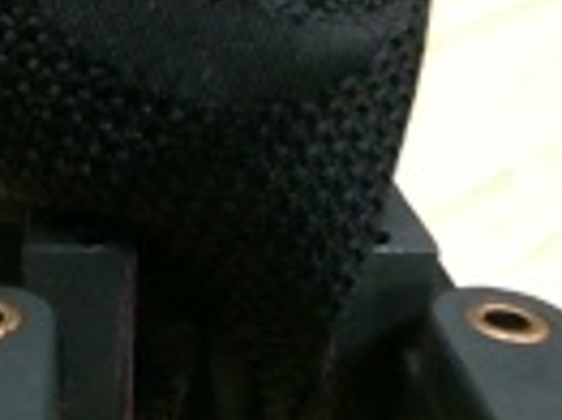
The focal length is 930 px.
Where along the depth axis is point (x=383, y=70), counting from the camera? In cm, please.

Roughly 7 cm.

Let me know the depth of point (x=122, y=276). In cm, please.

7 cm from the camera.

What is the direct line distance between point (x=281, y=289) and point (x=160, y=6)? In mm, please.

Straight line: 25 mm.

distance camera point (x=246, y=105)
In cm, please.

Depth: 7 cm.

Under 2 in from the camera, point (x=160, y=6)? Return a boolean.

False

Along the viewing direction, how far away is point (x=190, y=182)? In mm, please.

71 mm.

